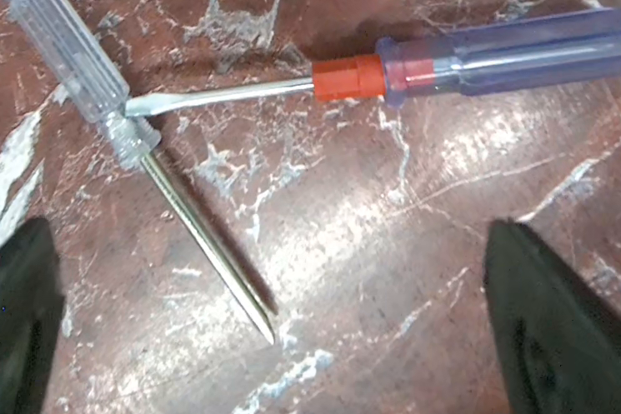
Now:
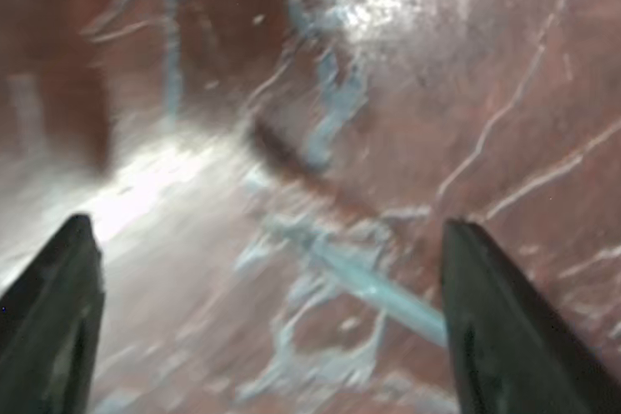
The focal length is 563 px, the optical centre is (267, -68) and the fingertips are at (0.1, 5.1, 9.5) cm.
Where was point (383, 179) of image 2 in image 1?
out of view
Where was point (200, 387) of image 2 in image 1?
[162, 20]
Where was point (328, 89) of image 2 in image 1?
out of view
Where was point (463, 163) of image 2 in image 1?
out of view
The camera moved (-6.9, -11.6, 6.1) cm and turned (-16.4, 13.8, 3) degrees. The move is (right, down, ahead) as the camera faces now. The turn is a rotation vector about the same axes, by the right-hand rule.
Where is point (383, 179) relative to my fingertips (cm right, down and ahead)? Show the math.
Match in image 1: out of view, so can't triangulate
Depth by eye ≈ 11.8 cm
Right of the camera ≈ 2.4 cm
Down from the camera ≈ 4.8 cm
From the fingertips = (right, down, depth) - fingertips = (2.4, 4.8, 11.8) - (0.1, 5.1, 9.5) = (2.3, -0.3, 2.3) cm
Is that point where the fingertips would close? no
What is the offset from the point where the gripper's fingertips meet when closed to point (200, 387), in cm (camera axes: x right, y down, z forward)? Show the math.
Match in image 1: (162, 20)
Lens distortion: small
With the camera's turn undone = (162, 20) rotated by (16.4, -13.8, -3) degrees = (13, -133)
Shift in y = -133 - 387 = -520 px
Pixels from centre = -133 - (-68) = -65 px
Depth = (focal length × move down - pixels from centre × move ahead) / shift = (563 × (-11.6) - (-65) × 6.1) / (-520) = (-6530.8 - (-396.5)) / (-520) = -6134.3 / (-520) = 11.8 cm
Right of the camera ≈ -1.4 cm
Down from the camera ≈ 8.9 cm
From the fingertips = (right, down, depth) - fingertips = (-1.4, 8.9, 11.8) - (0.1, 5.1, 9.5) = (-1.5, 3.8, 2.3) cm
Is that point where the fingertips would close? no
